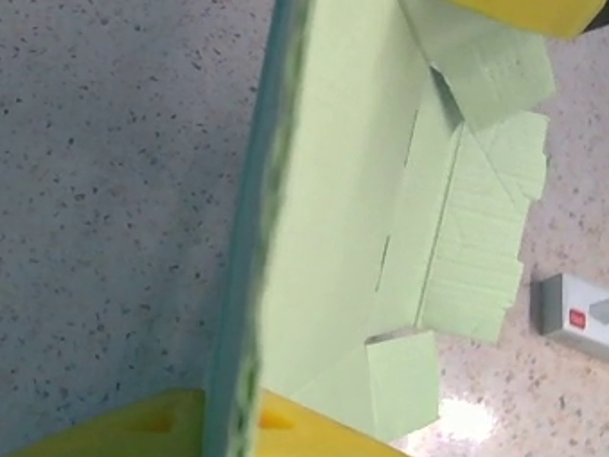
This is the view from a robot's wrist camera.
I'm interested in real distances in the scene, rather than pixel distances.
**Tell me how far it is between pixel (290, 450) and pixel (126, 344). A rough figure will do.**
22 centimeters

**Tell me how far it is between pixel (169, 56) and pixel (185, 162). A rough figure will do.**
6 centimeters

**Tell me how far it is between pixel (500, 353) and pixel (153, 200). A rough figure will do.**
18 centimeters

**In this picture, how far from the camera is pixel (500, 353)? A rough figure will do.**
36 centimeters

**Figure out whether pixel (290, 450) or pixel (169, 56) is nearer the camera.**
Pixel (290, 450)

